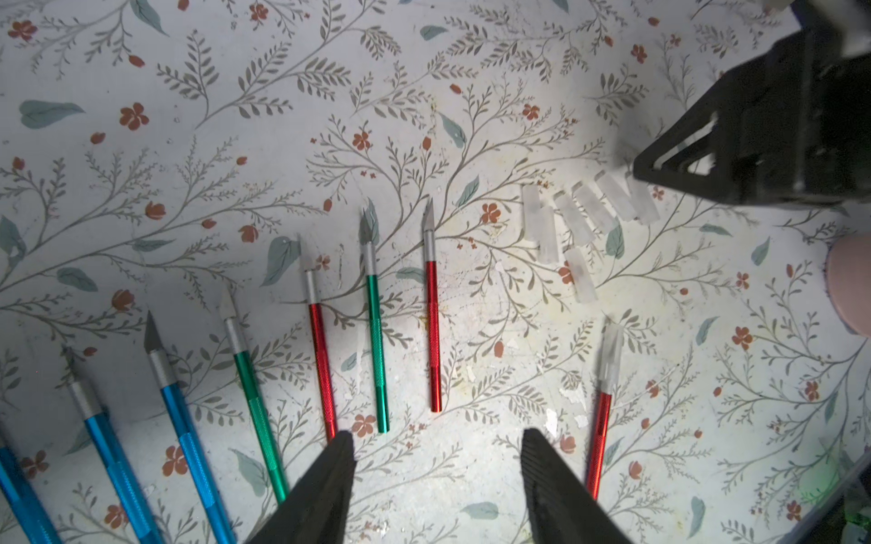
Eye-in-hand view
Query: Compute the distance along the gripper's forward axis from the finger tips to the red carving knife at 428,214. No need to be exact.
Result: About 0.15 metres
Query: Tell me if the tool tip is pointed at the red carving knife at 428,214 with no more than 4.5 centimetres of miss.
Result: Yes
